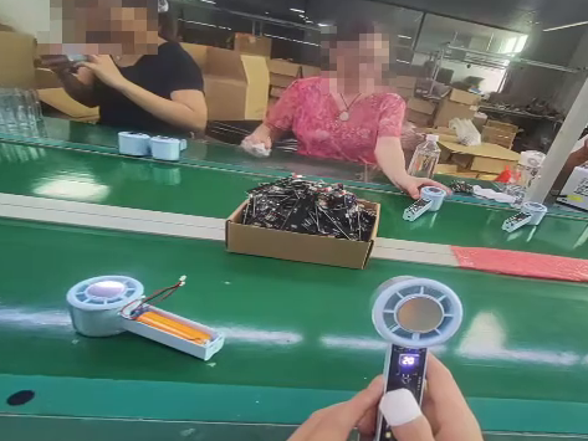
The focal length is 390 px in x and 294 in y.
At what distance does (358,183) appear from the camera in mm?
1012

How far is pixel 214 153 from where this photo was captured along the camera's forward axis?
1.421m

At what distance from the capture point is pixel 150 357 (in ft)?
1.392

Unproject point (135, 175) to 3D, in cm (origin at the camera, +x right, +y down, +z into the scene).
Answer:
(-35.3, -14.3, 106.6)

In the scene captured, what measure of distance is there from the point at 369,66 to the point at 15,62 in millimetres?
1322

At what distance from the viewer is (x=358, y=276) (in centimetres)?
57.4

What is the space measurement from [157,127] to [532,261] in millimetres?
1392

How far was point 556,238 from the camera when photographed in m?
1.054

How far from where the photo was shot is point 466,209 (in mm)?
1522

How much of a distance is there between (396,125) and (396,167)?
0.205 metres

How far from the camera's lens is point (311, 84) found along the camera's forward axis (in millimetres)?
1209

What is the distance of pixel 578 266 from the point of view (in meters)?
0.624

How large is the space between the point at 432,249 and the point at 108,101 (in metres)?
1.317

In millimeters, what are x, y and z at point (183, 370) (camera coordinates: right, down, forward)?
(-96, 188, 407)

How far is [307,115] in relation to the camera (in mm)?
1188

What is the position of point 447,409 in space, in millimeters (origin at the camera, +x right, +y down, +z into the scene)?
(100, 166, 238)
